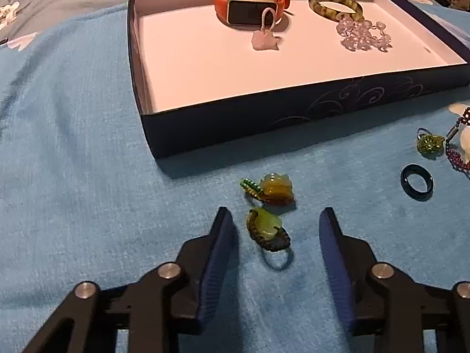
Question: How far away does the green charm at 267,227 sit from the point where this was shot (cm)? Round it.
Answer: 12 centimeters.

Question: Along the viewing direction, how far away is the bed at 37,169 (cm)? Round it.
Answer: 12 centimeters.

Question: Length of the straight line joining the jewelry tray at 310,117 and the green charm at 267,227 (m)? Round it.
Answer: 0.08 meters.

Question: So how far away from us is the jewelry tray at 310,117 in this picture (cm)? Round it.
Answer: 17 centimeters.

